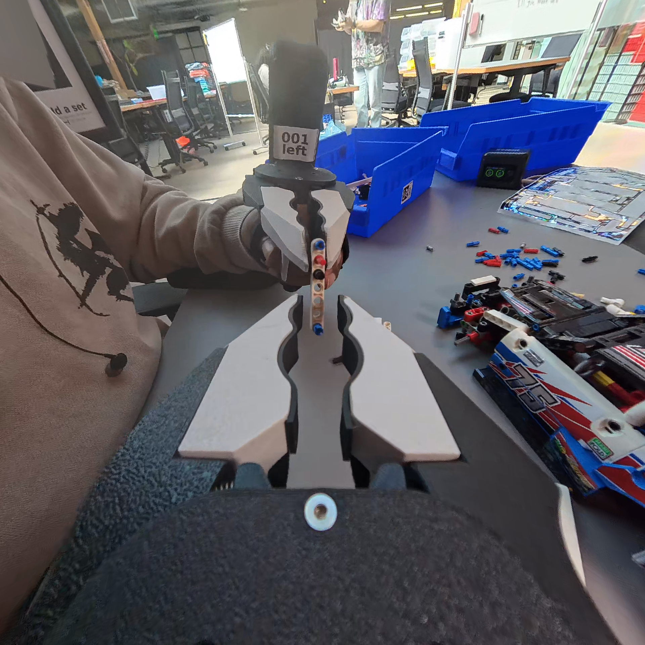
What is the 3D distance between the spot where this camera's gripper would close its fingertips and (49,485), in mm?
206

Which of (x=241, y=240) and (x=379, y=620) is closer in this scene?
(x=379, y=620)

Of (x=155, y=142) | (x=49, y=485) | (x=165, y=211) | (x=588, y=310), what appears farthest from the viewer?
(x=155, y=142)

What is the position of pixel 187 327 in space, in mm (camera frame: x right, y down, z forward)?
(-159, 5, 319)

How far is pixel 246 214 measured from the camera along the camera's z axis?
1.020ft

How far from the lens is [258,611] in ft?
0.128

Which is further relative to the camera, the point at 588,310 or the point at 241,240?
the point at 241,240

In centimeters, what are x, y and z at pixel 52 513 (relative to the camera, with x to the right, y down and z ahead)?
(-16.5, 11.7, 16.6)

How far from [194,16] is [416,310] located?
23.842 feet

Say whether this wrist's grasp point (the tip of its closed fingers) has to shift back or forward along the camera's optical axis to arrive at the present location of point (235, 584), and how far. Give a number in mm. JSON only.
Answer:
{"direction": "back", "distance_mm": 111}

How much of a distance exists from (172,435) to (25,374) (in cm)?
19.8

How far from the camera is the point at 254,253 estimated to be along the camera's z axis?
1.023 ft

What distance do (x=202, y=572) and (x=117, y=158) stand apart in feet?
1.494

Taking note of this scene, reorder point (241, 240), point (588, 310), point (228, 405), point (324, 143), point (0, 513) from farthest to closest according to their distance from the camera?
1. point (324, 143)
2. point (241, 240)
3. point (588, 310)
4. point (0, 513)
5. point (228, 405)

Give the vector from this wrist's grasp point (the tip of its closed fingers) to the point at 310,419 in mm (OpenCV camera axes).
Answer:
(-10, 92, 64)

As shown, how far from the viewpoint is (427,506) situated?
5.0 cm

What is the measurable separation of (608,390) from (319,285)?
209 millimetres

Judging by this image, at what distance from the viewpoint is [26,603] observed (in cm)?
15.5

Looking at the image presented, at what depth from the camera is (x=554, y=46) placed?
277.7 centimetres

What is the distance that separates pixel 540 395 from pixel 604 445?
3.9cm

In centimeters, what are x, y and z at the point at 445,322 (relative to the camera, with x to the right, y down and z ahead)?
(12.1, 0.0, 26.6)

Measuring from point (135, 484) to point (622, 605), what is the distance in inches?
8.72

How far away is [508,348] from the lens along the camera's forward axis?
20.2cm

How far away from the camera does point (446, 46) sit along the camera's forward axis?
3.232 meters

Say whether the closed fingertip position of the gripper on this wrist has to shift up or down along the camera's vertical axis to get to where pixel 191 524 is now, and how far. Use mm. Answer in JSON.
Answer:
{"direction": "down", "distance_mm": 50}

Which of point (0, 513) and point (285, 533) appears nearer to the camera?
point (285, 533)

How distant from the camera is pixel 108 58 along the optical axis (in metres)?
4.133
